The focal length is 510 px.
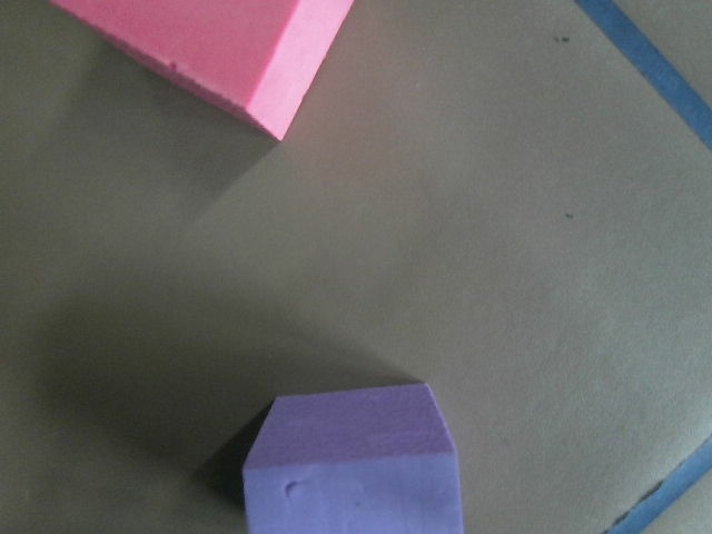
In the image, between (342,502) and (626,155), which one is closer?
(342,502)

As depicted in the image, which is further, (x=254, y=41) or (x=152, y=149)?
(x=152, y=149)

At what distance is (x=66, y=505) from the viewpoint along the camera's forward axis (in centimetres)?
20.7

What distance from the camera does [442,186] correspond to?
0.641 feet

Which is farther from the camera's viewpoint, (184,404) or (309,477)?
(184,404)

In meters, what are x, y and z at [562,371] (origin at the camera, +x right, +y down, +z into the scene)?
(0.080, 0.041, 0.202)

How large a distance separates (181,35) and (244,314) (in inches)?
4.09

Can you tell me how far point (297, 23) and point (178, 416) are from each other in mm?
151

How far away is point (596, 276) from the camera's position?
19.8cm

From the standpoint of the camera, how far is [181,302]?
7.86 inches

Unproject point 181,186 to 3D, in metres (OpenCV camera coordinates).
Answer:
(-0.067, -0.030, 0.196)

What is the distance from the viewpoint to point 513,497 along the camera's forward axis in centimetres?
20.7

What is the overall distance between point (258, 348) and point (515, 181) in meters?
0.118

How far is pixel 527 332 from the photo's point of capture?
0.200m

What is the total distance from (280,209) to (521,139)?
0.310ft

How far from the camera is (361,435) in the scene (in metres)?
0.158

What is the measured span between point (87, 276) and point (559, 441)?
196mm

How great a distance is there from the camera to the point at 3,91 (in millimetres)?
192

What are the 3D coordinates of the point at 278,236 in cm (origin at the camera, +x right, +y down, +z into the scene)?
(-3.0, -1.1, 19.7)

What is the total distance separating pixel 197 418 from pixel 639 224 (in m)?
0.188

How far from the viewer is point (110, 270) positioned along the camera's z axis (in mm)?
199
